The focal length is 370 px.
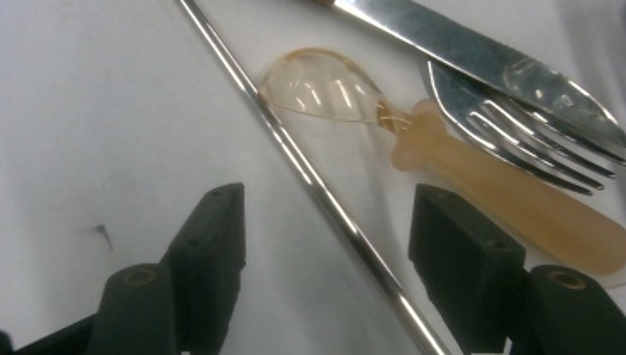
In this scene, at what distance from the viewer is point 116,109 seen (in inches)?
4.85

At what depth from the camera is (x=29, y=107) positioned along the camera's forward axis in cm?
12.1

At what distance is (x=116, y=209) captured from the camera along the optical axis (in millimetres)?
121

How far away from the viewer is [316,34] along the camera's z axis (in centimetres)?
12.9

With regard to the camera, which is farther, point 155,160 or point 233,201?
point 155,160

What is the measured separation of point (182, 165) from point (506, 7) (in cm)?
12.6

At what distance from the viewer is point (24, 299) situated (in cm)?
11.7

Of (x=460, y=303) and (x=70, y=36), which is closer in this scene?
(x=460, y=303)

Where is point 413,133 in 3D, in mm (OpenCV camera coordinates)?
(30, -13, 112)

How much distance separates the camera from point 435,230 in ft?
0.28

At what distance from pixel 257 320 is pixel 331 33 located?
0.10 m

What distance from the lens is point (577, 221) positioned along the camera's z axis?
4.44 inches

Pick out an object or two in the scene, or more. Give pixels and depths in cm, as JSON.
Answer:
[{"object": "thin metal rod", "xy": [309, 180], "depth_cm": 12.5}, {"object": "fork", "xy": [519, 124], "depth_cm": 12.7}, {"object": "amber plastic spoon", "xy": [447, 160], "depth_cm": 11.3}]

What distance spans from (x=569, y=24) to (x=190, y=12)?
0.13 m

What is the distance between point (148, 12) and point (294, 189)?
0.262ft

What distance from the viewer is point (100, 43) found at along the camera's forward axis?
0.12m

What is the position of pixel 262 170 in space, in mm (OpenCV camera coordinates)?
(-17, -2, 124)
